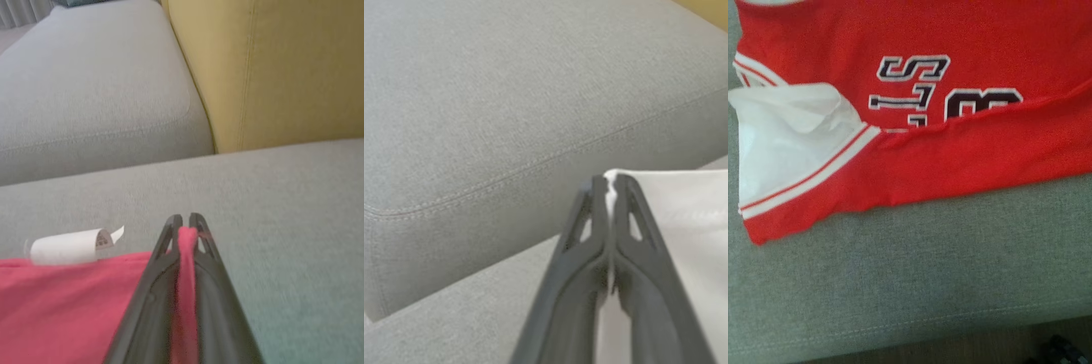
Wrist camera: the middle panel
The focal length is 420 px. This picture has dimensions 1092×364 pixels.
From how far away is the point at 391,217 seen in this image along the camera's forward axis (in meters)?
0.401

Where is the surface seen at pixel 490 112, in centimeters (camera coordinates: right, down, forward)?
(-5.7, -7.3, 44.7)

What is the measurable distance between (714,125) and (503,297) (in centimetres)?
33.9

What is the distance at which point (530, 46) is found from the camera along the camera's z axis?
0.518m

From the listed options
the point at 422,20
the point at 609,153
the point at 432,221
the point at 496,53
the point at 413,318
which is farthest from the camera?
the point at 422,20

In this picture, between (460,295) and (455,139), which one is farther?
(455,139)

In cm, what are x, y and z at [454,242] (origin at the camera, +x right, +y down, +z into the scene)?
(-8.3, 5.6, 41.0)

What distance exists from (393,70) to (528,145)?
211 millimetres

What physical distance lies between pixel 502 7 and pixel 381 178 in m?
0.331

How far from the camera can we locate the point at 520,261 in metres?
0.336

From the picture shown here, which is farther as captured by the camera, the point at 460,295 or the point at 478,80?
the point at 478,80

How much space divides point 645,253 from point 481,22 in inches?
21.94

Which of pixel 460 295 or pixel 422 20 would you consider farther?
pixel 422 20

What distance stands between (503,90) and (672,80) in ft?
0.654

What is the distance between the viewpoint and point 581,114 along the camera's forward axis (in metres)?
0.447

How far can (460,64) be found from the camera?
504mm

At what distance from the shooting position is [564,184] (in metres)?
0.433

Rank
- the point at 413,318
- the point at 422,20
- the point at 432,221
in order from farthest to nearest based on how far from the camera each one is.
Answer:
the point at 422,20 > the point at 432,221 > the point at 413,318

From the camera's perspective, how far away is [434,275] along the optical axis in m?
0.415

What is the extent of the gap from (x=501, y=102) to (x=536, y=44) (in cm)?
11.7

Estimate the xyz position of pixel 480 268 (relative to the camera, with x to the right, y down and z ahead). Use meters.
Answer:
(-0.062, 0.084, 0.423)

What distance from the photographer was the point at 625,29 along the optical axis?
1.782 ft

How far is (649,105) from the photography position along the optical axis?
45.9cm
